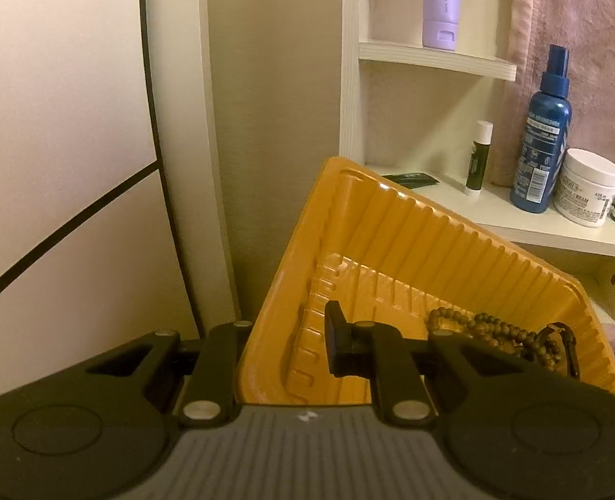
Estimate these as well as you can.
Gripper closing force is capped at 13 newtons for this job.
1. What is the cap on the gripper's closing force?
13 newtons
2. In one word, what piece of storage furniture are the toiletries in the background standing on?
Shelf
3. Report the depth value at the white cream jar at (589, 186).
0.251 m
4. depth of the white shelf at (580, 229)
0.266 m
5. Say the depth of point (538, 135).
0.258 m
6. What distance separates the lip balm stick at (477, 157) from the camera?
0.295 m
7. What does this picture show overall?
A black gripper is in front of a tilted yellow-orange bin holding a string of brown beads, with toiletries on pale shelves behind it.
